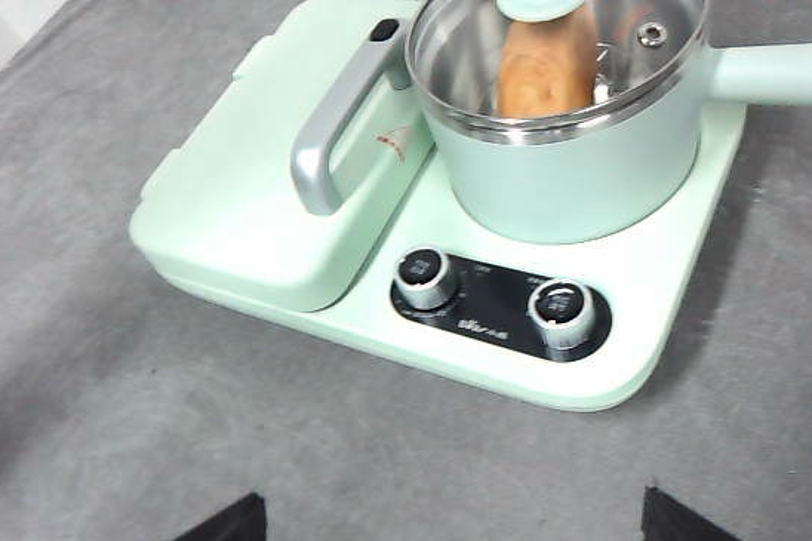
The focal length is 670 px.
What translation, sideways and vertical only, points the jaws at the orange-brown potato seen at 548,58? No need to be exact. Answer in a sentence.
The end effector points straight at the orange-brown potato seen at 548,58 after shifting 0.05 m to the right and 0.09 m up.
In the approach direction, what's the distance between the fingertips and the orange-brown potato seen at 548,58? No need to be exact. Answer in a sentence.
Along where the gripper points, the separation between its tips and the orange-brown potato seen at 548,58 is 0.27 m.
